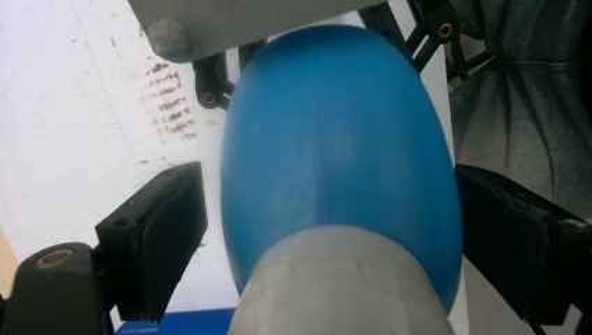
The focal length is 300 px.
| distance from the surface at (210, 300) to the surface at (218, 90) | 11.6 inches. |
| d(the surface at (154, 278), the surface at (559, 193)) | 17.6 inches. |
| the surface at (218, 90) distance to camera | 4.9 inches. |
| true distance the surface at (133, 311) to the surface at (147, 211) | 0.9 inches. |
| estimated depth of the surface at (210, 300) | 13.5 inches. |
| the surface at (133, 311) depth value | 2.7 inches. |
| the surface at (559, 193) z distance from camera | 14.0 inches. |
